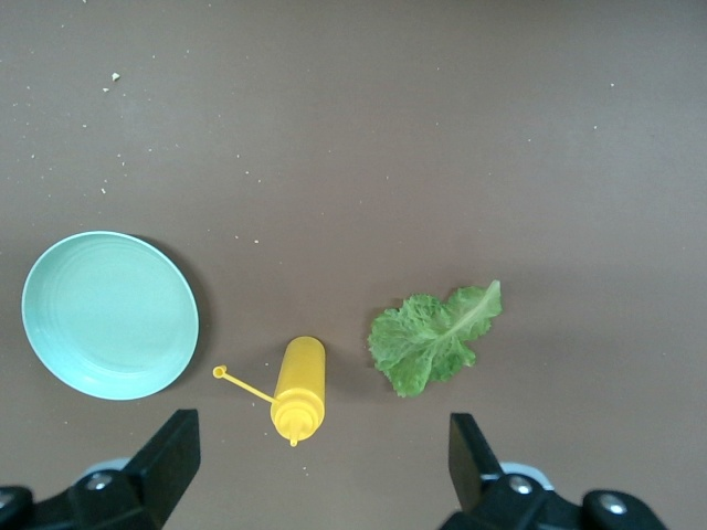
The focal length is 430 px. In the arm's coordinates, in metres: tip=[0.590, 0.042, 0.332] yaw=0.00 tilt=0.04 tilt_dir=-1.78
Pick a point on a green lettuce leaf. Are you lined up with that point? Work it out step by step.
Green lettuce leaf: at (418, 339)
Where the gripper would land: (346, 272)
Offset right in the picture ≈ 0.082 m
Offset up in the picture ≈ -0.076 m
Picture right, in the arm's axes = (cos(yaw), sin(yaw)) = (cos(0.00), sin(0.00)) = (1.000, 0.000)
Picture up, in the arm's axes = (-sin(yaw), cos(yaw)) = (0.000, 1.000)
Move = offset right * picture right + offset up * picture up = 0.082 * (1.000, 0.000) + (-0.076) * (0.000, 1.000) = (0.082, -0.076) m
Target = tip + move = (0.590, 0.042) + (0.082, -0.076) = (0.672, -0.034) m
Distance to move = sqrt(0.082^2 + (-0.076)^2) = 0.112 m
Lined up (within 0.02 m)? 0.112 >= 0.02, so no
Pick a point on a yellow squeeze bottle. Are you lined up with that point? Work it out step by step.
Yellow squeeze bottle: at (298, 402)
Where the gripper would land: (346, 272)
Offset right in the picture ≈ -0.039 m
Offset up in the picture ≈ -0.088 m
Picture right, in the arm's axes = (cos(yaw), sin(yaw)) = (cos(0.00), sin(0.00)) = (1.000, 0.000)
Picture up, in the arm's axes = (-sin(yaw), cos(yaw)) = (0.000, 1.000)
Move = offset right * picture right + offset up * picture up = -0.039 * (1.000, 0.000) + (-0.088) * (0.000, 1.000) = (-0.039, -0.088) m
Target = tip + move = (0.590, 0.042) + (-0.039, -0.088) = (0.551, -0.046) m
Distance to move = sqrt((-0.039)^2 + (-0.088)^2) = 0.096 m
Lined up (within 0.02 m)? 0.096 >= 0.02, so no
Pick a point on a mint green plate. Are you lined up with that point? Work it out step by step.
Mint green plate: at (112, 315)
Where the gripper would land: (346, 272)
Offset right in the picture ≈ -0.276 m
Offset up in the picture ≈ -0.048 m
Picture right, in the arm's axes = (cos(yaw), sin(yaw)) = (cos(0.00), sin(0.00)) = (1.000, 0.000)
Picture up, in the arm's axes = (-sin(yaw), cos(yaw)) = (0.000, 1.000)
Move = offset right * picture right + offset up * picture up = -0.276 * (1.000, 0.000) + (-0.048) * (0.000, 1.000) = (-0.276, -0.048) m
Target = tip + move = (0.590, 0.042) + (-0.276, -0.048) = (0.314, -0.006) m
Distance to move = sqrt((-0.276)^2 + (-0.048)^2) = 0.280 m
Lined up (within 0.02 m)? 0.280 >= 0.02, so no
